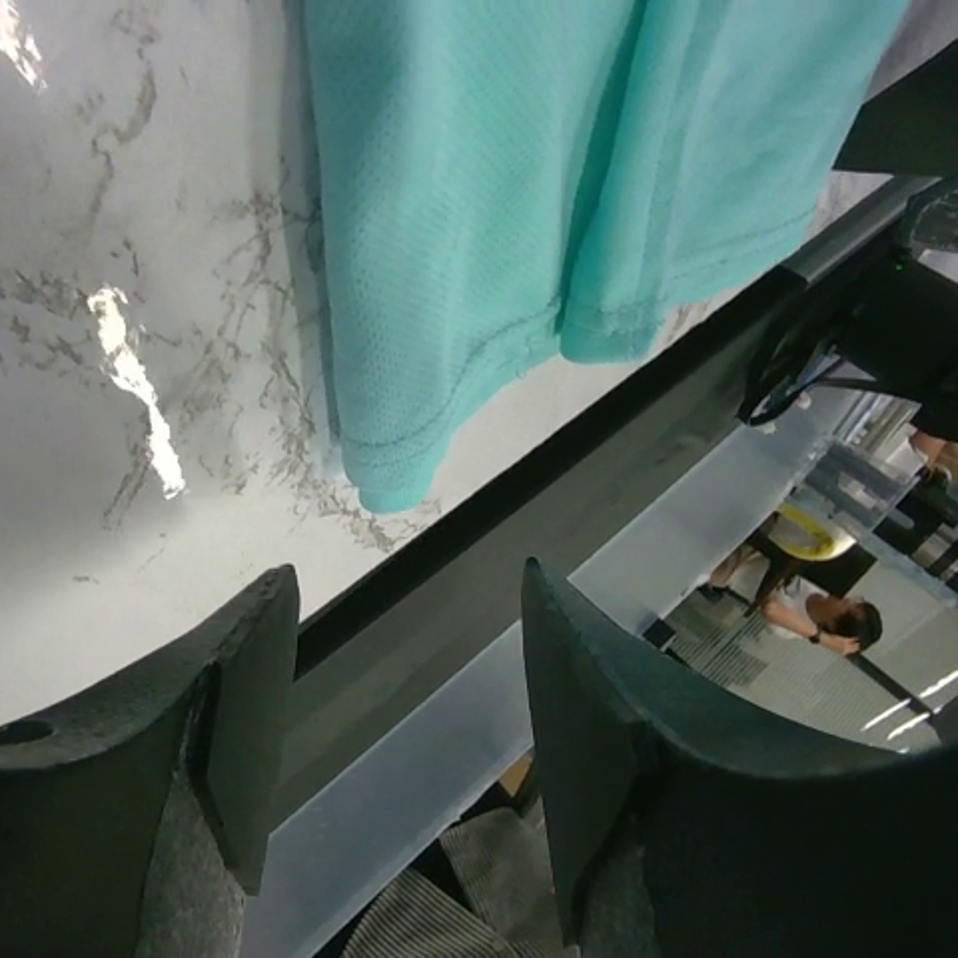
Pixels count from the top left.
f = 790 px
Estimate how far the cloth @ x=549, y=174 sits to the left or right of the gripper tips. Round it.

right 1 in

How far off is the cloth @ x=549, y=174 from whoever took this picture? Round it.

6 in

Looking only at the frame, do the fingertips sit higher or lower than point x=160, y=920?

higher

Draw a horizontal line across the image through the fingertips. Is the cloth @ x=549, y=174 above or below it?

above

